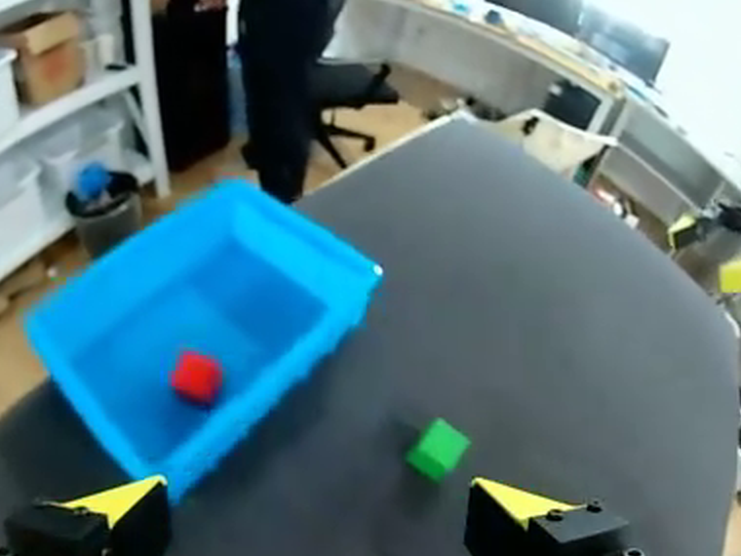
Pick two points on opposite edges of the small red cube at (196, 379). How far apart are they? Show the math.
Actual span ≈ 3.4 cm
Opposite edges: (190, 400), (204, 355)
Span in the image = √((204 - 190)² + (400 - 355)²) = 47 px
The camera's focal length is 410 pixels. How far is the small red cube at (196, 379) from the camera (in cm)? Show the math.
Distance from the camera = focal length · actual span / span in the image = 410 · 3.4 / 47 = 29.7 cm
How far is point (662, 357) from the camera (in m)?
0.399
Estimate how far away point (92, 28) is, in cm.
104.8
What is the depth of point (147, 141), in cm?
128.9
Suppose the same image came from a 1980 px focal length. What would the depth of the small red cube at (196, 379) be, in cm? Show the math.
Distance from the camera = focal length · actual span / span in the image = 1980 · 3.4 / 47 = 143.2 cm
